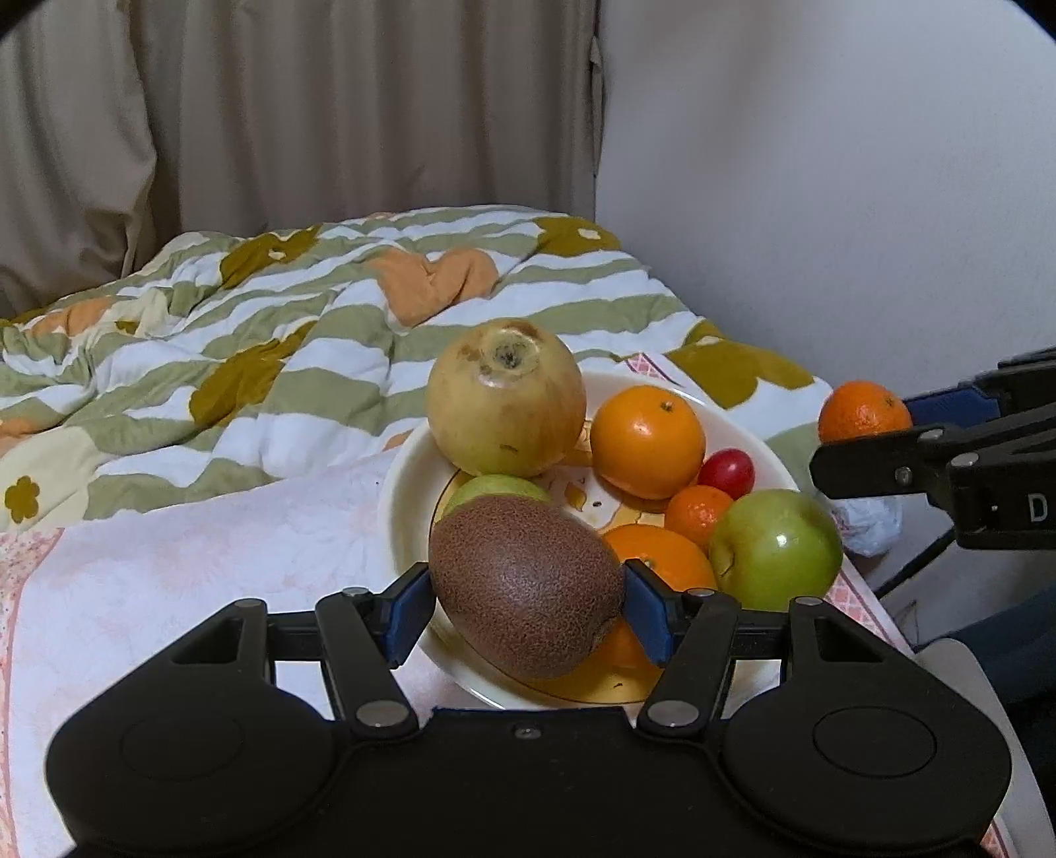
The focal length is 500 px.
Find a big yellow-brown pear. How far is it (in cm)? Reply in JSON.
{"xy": [505, 396], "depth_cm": 19.1}
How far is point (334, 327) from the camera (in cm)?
60.3
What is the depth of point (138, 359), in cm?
57.7
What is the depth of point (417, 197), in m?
1.154
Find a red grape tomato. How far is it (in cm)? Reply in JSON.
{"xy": [726, 472], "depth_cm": 22.9}
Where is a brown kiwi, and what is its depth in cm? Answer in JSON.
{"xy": [528, 588], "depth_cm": 12.9}
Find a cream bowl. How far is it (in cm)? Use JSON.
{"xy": [403, 489], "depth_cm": 21.5}
